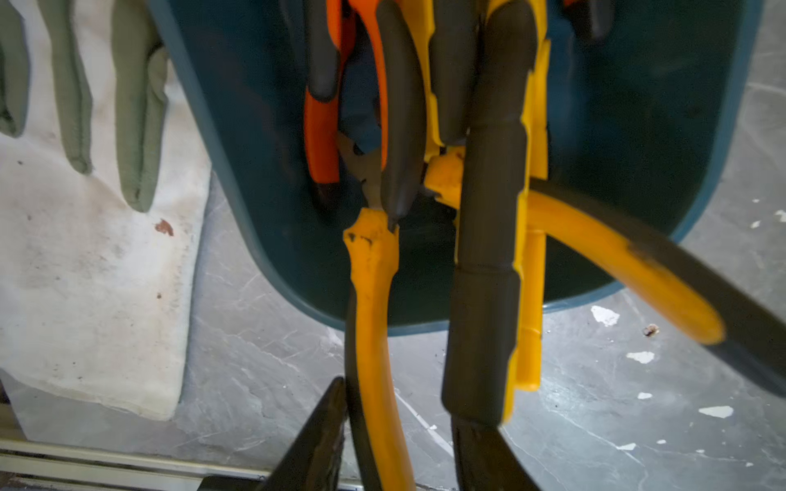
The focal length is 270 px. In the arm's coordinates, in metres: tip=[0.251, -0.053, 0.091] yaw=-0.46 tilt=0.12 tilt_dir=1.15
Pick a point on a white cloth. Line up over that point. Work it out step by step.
White cloth: pixel (96, 277)
Spot straight below the gripper: (395, 392)
Gap right in the picture ~ -0.187 m
Gap up in the picture ~ 0.001 m
Picture right, in the arm's axes = (cos(yaw), sin(yaw)) = (cos(-0.46), sin(-0.46)) = (0.896, -0.444)
Picture up, in the arm's axes = (-sin(yaw), cos(yaw)) = (0.444, 0.896)
Move = gap right * picture right + gap up * picture up = -0.187 * (0.896, -0.444) + 0.001 * (0.444, 0.896) = (-0.167, 0.084) m
New position = tip + move = (0.251, -0.053) + (-0.167, 0.084) = (0.084, 0.031) m
Distance to move = sqrt((-0.167)**2 + 0.084**2) = 0.187 m
Lined up to begin with (within 0.02 m)? 0.187 >= 0.02, so no
